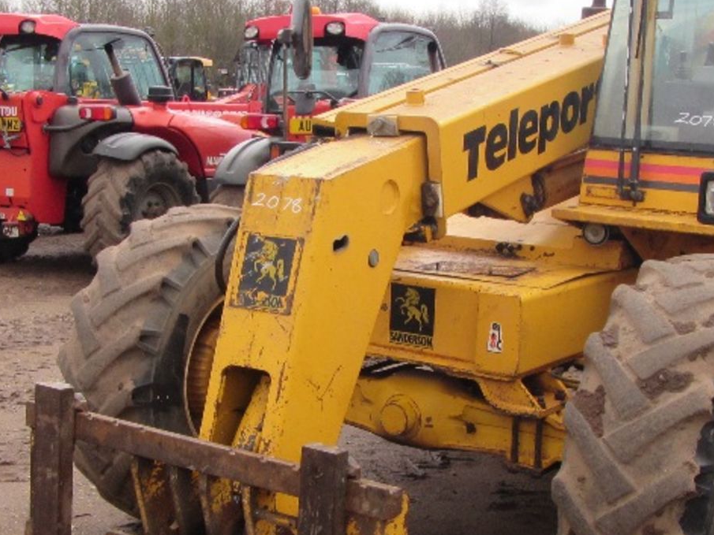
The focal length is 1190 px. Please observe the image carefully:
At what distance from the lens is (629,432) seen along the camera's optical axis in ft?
10.6

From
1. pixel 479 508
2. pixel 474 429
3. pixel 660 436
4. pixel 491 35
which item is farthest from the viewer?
pixel 491 35

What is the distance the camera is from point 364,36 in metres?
12.1

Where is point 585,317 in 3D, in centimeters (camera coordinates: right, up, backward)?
(81, -18, -421)

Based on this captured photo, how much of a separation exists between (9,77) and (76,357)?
7744mm

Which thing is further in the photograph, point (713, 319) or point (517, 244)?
point (517, 244)

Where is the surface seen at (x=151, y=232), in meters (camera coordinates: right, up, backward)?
(-0.75, 0.13, -4.37)

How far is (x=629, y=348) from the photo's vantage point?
3362mm

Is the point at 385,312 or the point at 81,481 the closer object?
the point at 385,312

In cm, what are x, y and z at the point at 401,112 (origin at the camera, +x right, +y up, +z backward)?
(14, 50, -383)

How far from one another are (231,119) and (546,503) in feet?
28.6

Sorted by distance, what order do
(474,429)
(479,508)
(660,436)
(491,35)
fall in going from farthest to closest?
(491,35), (479,508), (474,429), (660,436)

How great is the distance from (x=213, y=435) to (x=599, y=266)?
1.71 metres

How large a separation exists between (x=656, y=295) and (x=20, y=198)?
323 inches

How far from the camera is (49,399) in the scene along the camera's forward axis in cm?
348

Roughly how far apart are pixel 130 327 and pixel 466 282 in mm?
1154

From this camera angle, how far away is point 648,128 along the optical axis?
166 inches

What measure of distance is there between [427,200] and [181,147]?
25.9 feet

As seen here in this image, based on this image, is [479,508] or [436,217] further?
[479,508]

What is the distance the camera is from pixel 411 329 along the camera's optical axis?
4037 mm

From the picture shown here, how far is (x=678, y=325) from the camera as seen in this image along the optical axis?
340 centimetres

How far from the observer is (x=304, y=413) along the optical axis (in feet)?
10.8

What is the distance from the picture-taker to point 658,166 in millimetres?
4142
